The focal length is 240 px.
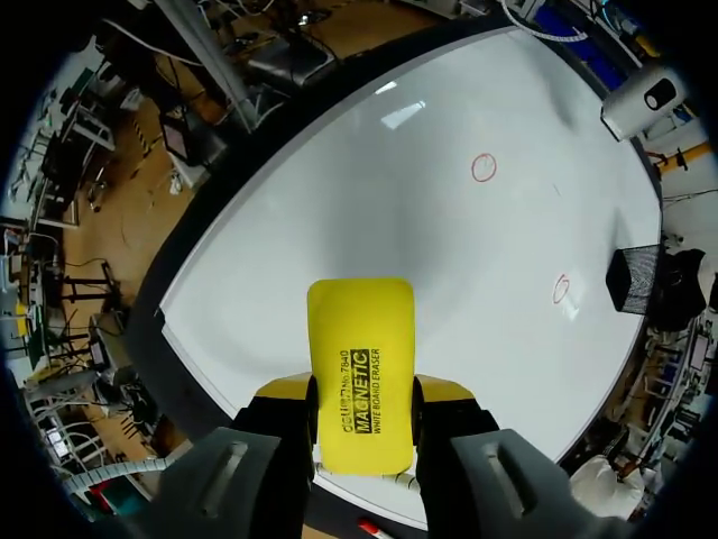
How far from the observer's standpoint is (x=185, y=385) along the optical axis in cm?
20.3

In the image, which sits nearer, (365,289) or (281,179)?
(365,289)

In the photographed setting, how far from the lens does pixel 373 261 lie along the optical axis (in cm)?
20.2

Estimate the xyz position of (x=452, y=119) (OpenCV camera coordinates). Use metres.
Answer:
(0.095, -0.169, 0.204)

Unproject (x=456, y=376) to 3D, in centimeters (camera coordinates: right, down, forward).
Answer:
(8.7, 9.7, 19.9)

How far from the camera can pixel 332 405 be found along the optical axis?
0.09 m

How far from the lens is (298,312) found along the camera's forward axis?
20.2 cm

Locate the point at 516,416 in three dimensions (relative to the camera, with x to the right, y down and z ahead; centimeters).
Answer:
(17.6, 16.4, 19.7)

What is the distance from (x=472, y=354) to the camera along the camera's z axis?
20.0cm

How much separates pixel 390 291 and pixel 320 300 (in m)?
0.03

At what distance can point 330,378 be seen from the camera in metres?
0.09

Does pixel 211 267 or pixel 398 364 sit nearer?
pixel 398 364

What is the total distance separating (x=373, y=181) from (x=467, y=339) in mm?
170

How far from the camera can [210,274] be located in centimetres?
20.4

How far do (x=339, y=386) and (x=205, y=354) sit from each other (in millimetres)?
199

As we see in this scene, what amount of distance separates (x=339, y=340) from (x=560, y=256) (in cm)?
25.9

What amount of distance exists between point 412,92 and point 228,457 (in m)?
0.32

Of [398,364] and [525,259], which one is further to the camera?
[525,259]

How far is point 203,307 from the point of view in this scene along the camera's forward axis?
20.3 centimetres

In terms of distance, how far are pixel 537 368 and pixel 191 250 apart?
40.6cm

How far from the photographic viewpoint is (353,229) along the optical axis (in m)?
0.20
